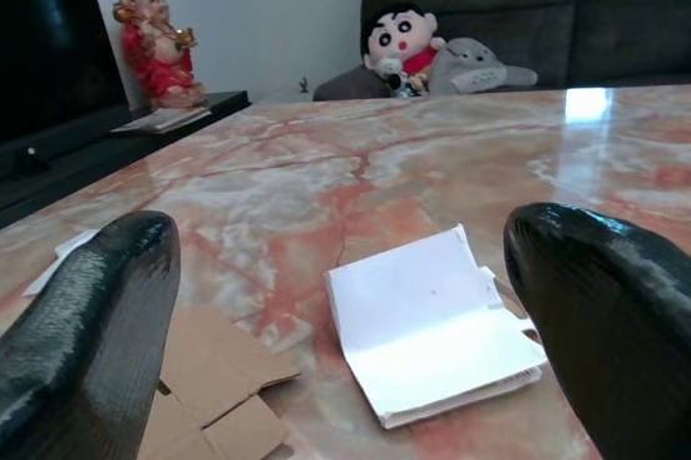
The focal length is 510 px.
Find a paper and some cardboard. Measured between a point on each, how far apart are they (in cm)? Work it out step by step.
Paper: pixel (433, 344), depth ≈ 26.3 cm
Cardboard: pixel (210, 431), depth ≈ 24.5 cm
Gap in the image plane ≈ 12.0 cm
Depth gap = 26.3 - 24.5 = 1.8 cm
Total distance = sqrt(gap in the image plane^2 + depth gap^2) = sqrt(12.0^2 + 1.8^2) = 12.1 cm
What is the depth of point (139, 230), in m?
0.083
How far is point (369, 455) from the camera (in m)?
0.221
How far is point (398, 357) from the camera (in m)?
0.262
